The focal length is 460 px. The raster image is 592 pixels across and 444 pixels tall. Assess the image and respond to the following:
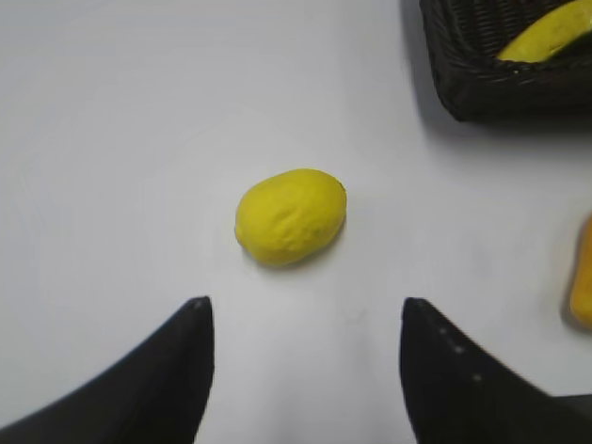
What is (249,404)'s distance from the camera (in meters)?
0.328

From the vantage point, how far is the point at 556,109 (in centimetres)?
36.5

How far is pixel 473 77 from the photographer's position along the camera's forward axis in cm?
30.8

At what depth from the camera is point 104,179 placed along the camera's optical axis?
38.2cm

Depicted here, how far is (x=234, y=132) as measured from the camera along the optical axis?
393 millimetres

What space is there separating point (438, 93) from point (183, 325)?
1.122 ft

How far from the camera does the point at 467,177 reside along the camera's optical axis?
376 millimetres

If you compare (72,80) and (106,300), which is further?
(72,80)

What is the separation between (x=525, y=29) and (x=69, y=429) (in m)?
0.443

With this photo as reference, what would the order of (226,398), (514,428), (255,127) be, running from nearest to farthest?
(514,428)
(226,398)
(255,127)

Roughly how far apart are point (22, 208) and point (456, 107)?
0.357 meters

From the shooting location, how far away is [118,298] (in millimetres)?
353

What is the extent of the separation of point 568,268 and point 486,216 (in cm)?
7.0

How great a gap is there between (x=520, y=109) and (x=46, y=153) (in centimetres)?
38.6

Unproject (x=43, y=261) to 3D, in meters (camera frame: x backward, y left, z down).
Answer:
(-0.362, 0.195, 0.030)

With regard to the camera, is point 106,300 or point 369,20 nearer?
point 106,300

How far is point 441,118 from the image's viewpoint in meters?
0.392

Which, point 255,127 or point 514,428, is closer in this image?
point 514,428

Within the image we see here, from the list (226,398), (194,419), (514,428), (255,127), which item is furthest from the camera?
(255,127)

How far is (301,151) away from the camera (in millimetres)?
386

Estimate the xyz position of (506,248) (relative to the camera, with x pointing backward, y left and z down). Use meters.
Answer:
(-0.358, -0.162, 0.021)

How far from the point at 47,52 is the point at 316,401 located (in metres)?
0.379

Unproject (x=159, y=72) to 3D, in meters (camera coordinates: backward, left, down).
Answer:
(-0.411, 0.122, -0.133)
